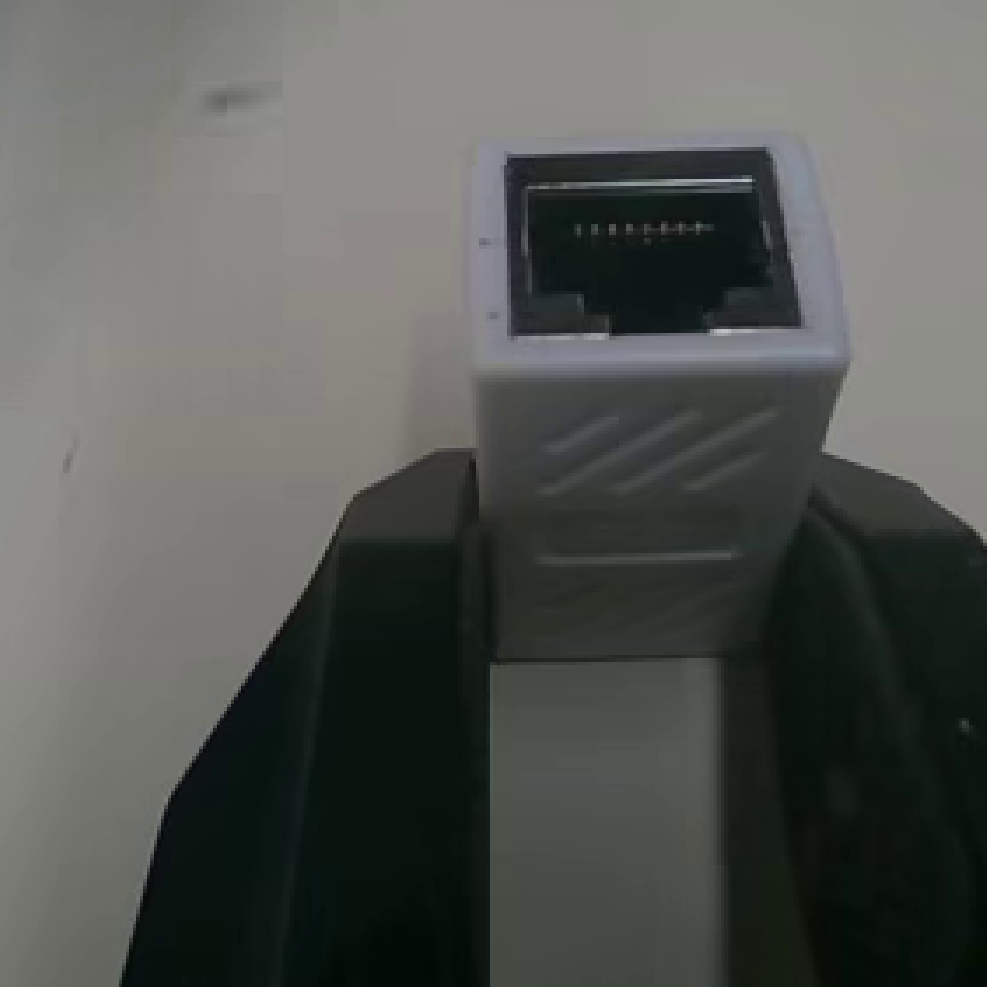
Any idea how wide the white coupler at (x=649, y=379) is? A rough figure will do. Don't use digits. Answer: Twenty millimetres
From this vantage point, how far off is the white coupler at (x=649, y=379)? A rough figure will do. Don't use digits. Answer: Seventy-four millimetres
